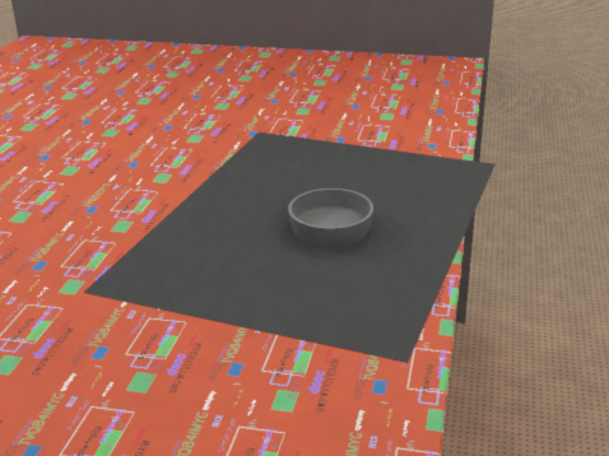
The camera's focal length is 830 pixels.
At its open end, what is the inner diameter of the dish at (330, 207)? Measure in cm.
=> 11.0
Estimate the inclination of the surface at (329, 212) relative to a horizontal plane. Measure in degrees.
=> 2
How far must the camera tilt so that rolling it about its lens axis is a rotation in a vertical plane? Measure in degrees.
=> 30
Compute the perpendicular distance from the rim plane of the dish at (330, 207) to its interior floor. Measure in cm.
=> 2.5
